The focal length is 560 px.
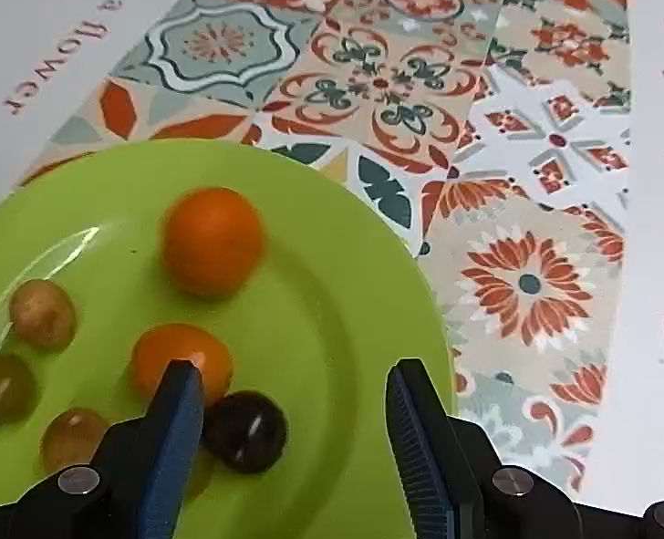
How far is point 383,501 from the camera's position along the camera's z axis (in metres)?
0.173

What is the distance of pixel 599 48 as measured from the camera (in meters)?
0.316

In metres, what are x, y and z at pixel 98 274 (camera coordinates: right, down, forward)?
(-0.098, 0.003, 0.224)

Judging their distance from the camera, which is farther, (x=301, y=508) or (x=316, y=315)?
(x=316, y=315)

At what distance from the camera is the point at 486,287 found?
0.760 feet

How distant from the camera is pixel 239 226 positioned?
205 millimetres

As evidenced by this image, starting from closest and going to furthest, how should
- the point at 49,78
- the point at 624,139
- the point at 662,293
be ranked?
1. the point at 662,293
2. the point at 624,139
3. the point at 49,78

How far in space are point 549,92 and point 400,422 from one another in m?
0.250

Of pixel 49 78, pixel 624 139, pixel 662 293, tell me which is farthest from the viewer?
pixel 49 78

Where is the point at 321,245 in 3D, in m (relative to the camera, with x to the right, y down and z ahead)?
(-0.004, -0.009, 0.221)

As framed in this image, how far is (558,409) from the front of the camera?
20.6 centimetres

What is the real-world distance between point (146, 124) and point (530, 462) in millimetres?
241

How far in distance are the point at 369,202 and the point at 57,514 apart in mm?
203

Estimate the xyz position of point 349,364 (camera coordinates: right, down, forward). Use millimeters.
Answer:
(7, 34, 202)

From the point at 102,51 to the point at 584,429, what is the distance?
33.0cm

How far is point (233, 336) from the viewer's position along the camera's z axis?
213mm

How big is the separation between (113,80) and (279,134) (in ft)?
0.361

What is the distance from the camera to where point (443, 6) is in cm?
33.1

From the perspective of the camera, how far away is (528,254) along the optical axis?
0.786 ft

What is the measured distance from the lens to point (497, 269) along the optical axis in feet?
0.774

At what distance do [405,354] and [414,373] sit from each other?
0.083m

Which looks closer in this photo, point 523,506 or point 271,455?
point 523,506

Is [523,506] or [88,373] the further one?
[88,373]
